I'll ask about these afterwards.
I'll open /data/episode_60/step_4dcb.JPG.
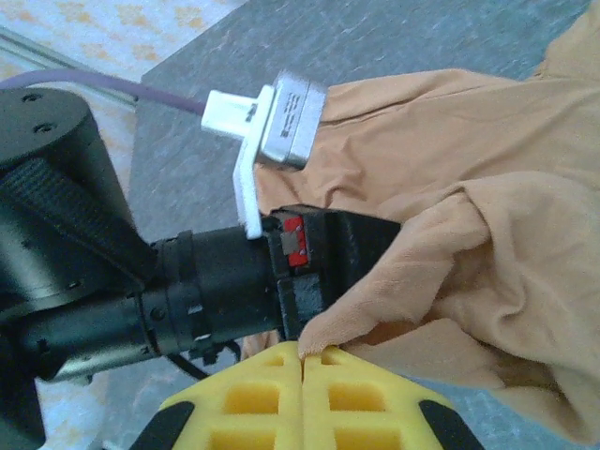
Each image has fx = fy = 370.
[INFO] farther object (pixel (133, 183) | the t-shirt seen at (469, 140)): Pixel (133, 183).
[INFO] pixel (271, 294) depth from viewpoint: 16.6 centimeters.
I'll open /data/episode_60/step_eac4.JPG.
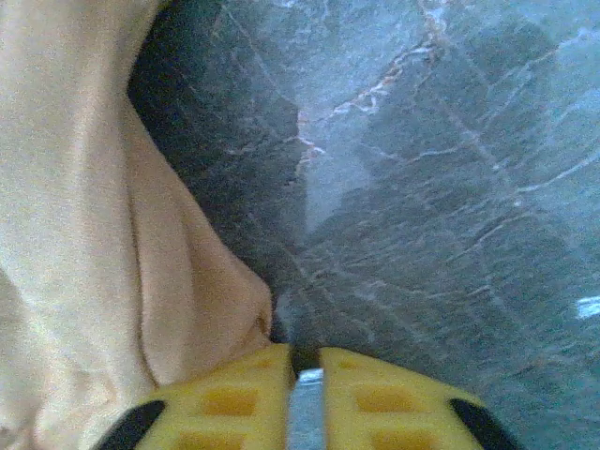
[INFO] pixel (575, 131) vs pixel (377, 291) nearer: Pixel (575, 131).
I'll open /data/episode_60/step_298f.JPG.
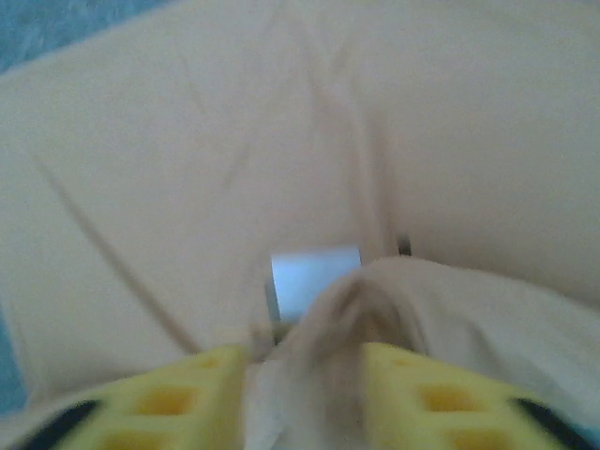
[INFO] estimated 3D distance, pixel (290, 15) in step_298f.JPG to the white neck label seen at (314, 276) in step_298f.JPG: 16.3 centimeters.
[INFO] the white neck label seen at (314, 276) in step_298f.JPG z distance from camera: 24.4 centimeters.
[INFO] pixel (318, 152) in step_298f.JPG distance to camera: 22.9 centimeters.
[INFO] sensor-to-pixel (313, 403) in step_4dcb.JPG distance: 6.3 centimeters.
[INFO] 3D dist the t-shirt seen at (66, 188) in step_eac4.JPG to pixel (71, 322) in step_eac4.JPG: 2.8 centimeters.
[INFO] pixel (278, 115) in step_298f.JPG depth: 23.2 centimeters.
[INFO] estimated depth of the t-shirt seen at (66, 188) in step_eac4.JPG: 6.1 centimeters.
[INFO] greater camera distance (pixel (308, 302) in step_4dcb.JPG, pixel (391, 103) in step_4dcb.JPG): Pixel (391, 103) in step_4dcb.JPG.
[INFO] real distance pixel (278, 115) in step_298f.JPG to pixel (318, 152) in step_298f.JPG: 3.4 centimeters.
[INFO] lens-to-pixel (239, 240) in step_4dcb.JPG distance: 16.9 centimeters.
